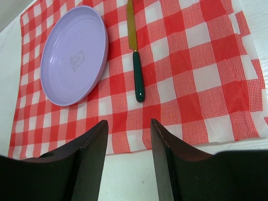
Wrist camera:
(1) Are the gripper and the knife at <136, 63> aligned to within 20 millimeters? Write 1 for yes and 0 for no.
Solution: 0
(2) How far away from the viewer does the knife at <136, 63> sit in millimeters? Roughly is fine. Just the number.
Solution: 256
